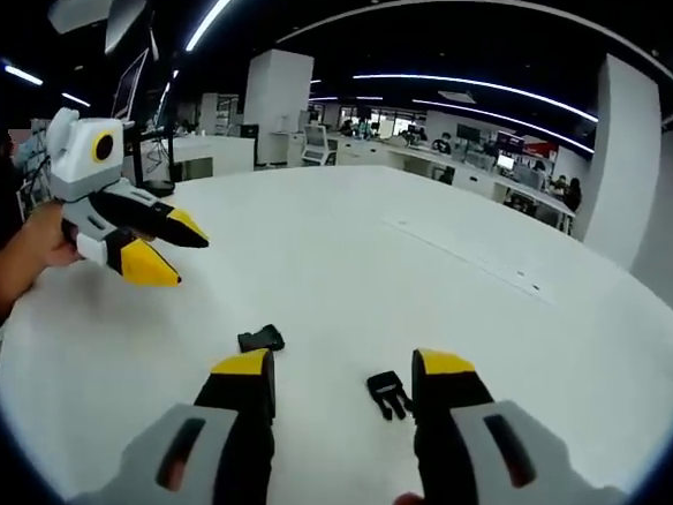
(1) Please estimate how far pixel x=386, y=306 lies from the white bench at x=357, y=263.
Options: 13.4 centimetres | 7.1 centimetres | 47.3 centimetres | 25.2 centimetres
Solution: 7.1 centimetres
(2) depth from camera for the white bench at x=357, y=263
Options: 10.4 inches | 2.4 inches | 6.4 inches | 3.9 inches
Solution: 10.4 inches
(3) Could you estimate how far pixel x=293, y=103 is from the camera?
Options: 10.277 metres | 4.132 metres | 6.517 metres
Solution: 4.132 metres
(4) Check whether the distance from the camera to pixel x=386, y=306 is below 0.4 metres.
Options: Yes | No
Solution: Yes
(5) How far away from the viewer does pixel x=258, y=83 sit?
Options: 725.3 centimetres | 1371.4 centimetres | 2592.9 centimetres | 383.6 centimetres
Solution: 383.6 centimetres
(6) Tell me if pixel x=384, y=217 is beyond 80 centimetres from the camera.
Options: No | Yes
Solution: No
